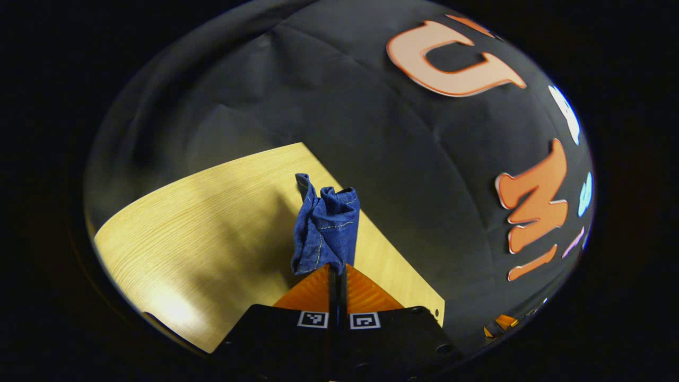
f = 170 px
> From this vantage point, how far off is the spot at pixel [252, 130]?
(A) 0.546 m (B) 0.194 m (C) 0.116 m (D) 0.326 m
(A) 0.546 m
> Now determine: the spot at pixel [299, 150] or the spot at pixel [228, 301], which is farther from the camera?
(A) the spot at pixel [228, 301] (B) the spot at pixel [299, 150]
(B) the spot at pixel [299, 150]
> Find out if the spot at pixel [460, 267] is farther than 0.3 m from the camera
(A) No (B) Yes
(B) Yes
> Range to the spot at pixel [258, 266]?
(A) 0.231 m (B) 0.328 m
(A) 0.231 m
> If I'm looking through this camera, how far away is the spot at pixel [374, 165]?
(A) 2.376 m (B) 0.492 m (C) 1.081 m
(B) 0.492 m
